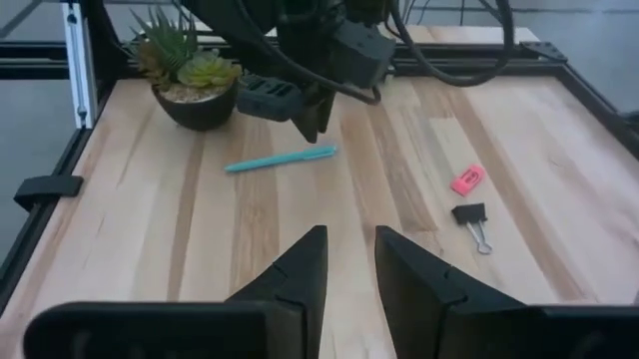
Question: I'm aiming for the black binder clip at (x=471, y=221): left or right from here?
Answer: It's right for the black binder clip at (x=471, y=221).

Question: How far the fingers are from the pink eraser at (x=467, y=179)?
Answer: The pink eraser at (x=467, y=179) is 32.8 cm away.

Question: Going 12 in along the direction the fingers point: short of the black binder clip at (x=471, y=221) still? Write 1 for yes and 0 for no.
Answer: 0

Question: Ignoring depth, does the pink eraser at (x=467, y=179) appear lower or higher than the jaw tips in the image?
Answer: The pink eraser at (x=467, y=179) is higher in the image.

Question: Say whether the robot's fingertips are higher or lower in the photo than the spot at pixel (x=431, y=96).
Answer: The robot's fingertips are lower in the photo.

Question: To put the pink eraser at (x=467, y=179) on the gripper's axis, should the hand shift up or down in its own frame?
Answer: Move the gripper down.

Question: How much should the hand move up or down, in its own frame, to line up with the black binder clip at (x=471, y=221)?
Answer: Move 11.0 cm down.

